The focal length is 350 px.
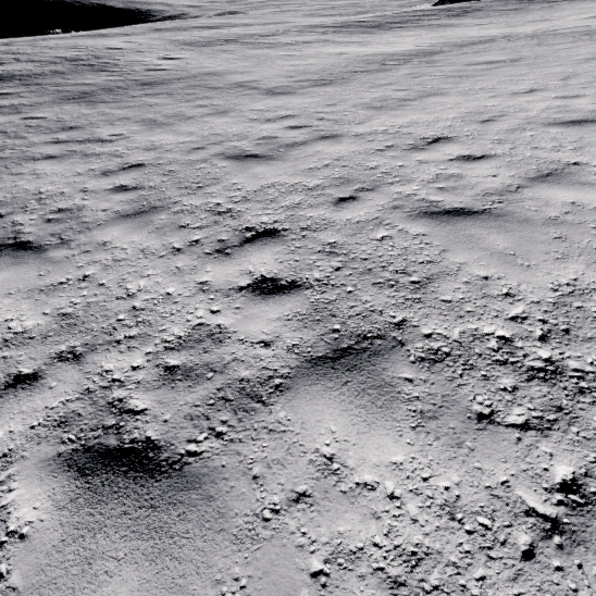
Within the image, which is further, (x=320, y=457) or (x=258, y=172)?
(x=258, y=172)

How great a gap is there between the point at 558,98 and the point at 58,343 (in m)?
9.98

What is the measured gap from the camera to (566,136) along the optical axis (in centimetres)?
564

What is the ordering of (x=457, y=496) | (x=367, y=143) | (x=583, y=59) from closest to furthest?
(x=457, y=496), (x=367, y=143), (x=583, y=59)

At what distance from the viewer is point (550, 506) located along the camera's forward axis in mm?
1898

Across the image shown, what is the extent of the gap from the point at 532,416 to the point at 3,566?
3.20m

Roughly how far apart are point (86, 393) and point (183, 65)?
18.6m

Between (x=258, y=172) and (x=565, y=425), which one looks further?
(x=258, y=172)

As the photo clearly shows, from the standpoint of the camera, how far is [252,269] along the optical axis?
12.5 feet

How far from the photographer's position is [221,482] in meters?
2.16

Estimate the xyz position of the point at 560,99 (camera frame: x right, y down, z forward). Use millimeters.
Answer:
(5530, -4198, 7263)

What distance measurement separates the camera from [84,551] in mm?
1950

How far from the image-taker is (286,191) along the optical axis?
17.3ft

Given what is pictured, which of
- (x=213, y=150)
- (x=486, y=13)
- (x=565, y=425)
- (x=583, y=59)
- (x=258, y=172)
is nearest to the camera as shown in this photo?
(x=565, y=425)

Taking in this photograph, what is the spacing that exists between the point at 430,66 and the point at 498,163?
971 cm

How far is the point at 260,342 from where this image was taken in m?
3.00

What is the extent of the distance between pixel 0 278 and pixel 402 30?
29.4 m

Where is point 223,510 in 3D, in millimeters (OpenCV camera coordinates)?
(-430, 1215, 2037)

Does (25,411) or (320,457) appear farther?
(25,411)

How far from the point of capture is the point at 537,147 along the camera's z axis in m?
5.44

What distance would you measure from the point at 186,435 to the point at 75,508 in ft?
2.36

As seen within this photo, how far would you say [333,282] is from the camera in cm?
349

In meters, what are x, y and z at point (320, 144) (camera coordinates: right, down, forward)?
(0.44, -3.11, 6.90)
